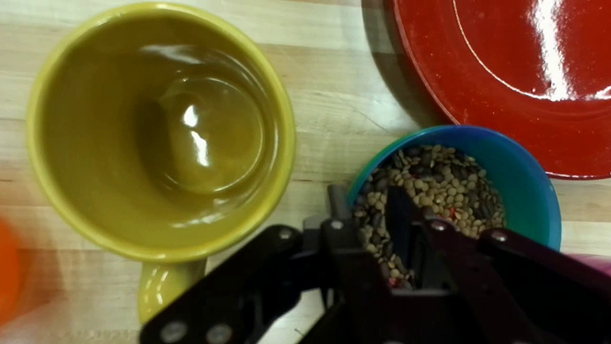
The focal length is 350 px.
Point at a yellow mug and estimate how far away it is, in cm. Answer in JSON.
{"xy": [162, 144], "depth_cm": 20.7}
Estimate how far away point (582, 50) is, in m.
0.23
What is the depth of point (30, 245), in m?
0.21
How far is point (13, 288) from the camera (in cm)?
20.1
